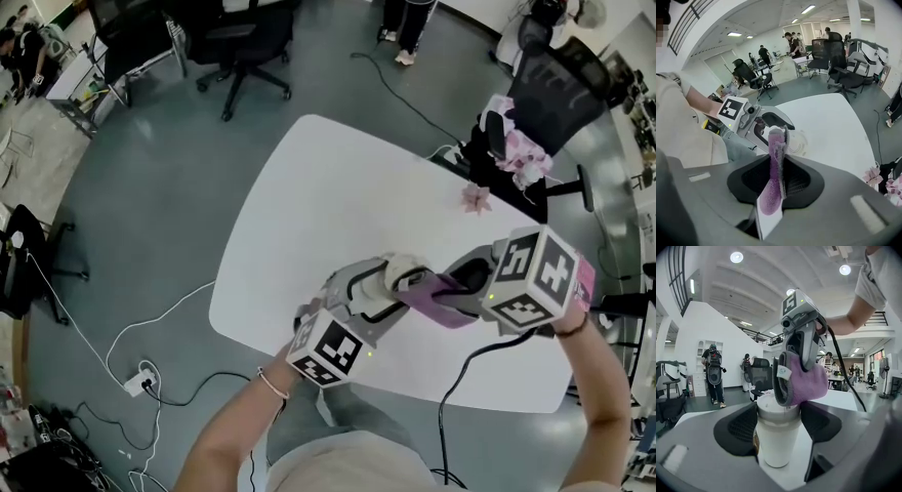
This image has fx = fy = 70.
- which farther the pinkish-purple cloth near 808,383 vs the point at 733,385: the point at 733,385
- estimated depth of the point at 803,400: 99 mm
- 3D dist the point at 724,396 to the pinkish-purple cloth near 808,383: 2815 mm
- which nearer the point at 723,375 vs the point at 746,349: the point at 723,375
- the point at 791,311 range from camera: 134 mm
- the point at 799,382 depth (from camera): 100 mm
